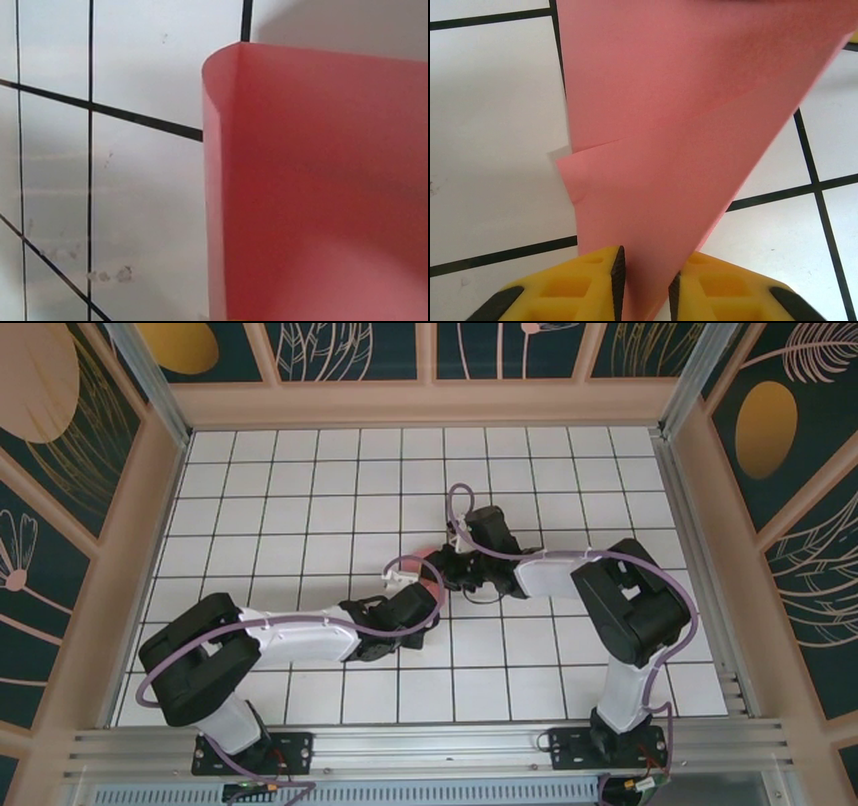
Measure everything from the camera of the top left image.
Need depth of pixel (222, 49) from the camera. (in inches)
5.7 inches
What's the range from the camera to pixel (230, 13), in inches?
5.7 inches
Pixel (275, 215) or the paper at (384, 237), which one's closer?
the paper at (384, 237)
